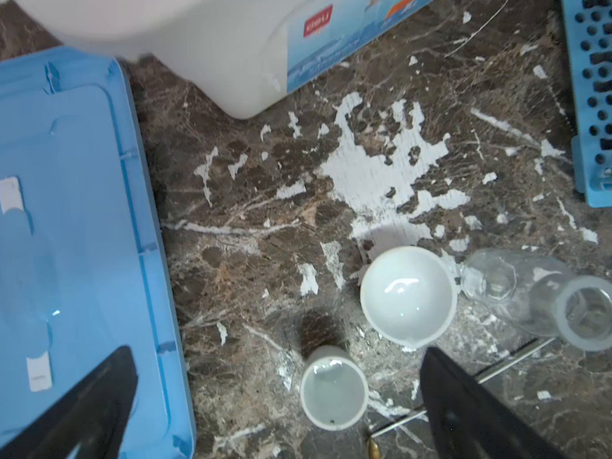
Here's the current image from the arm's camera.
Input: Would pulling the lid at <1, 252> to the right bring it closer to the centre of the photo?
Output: yes
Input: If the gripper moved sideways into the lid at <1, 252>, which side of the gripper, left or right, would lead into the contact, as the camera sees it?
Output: left
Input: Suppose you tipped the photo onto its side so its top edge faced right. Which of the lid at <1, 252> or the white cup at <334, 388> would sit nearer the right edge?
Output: the lid
